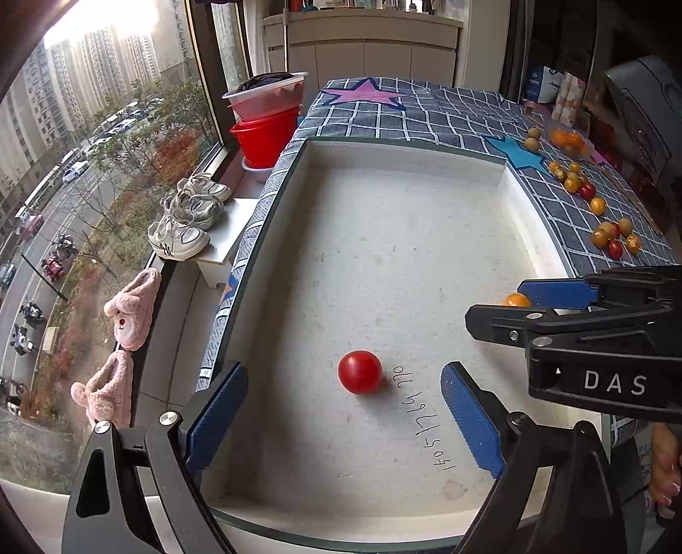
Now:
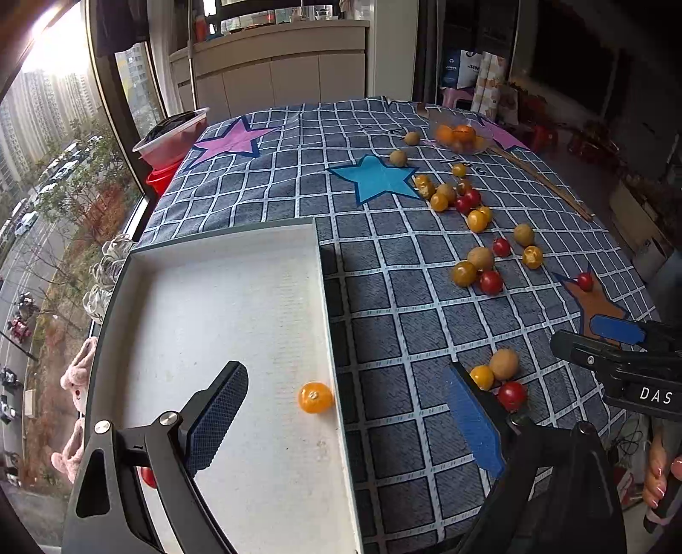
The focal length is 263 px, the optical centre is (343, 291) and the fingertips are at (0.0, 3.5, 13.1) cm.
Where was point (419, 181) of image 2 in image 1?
[553, 166]
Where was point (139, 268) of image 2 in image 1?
[310, 160]
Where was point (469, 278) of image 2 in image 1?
[602, 241]
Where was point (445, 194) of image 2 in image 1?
[576, 180]
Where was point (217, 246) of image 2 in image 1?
[412, 158]
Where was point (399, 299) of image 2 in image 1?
[566, 242]
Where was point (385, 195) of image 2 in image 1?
[531, 169]
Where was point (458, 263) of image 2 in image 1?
[593, 230]
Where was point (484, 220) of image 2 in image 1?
[602, 208]
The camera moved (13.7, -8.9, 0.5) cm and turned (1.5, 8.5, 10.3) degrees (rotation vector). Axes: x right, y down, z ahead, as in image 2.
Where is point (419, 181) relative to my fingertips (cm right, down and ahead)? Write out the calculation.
In image 1: (553, 166)
Lens distortion: too large to triangulate
Depth ≈ 30.4 cm
Right of the camera ≈ 9.6 cm
Down from the camera ≈ -14.0 cm
From the fingertips = (right, down, depth) - fingertips = (9.6, -14.0, 30.4) - (0.0, 3.5, 13.1) = (9.6, -17.5, 17.3) cm
If I closed now, would that point be between the fingertips? no
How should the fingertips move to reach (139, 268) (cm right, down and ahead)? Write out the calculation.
In image 1: (310, 160)
Lens distortion: too large to triangulate
Depth ≈ 22.3 cm
Right of the camera ≈ -22.4 cm
Down from the camera ≈ -2.5 cm
From the fingertips = (right, down, depth) - fingertips = (-22.4, -2.5, 22.3) - (0.0, 3.5, 13.1) = (-22.4, -6.0, 9.2) cm
If I closed now, would that point be between the fingertips? no
